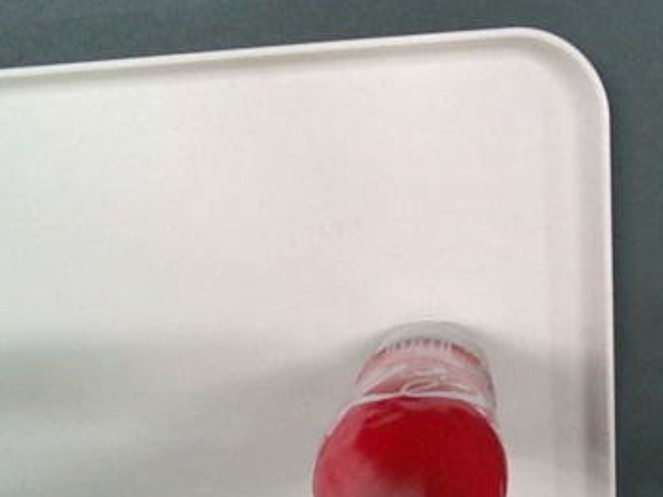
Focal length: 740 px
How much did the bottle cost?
Can't tell from the photo.
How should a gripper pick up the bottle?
Grip its sides gently, without squeezing.
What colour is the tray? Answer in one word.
White
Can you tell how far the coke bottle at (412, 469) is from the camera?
16.4 centimetres.
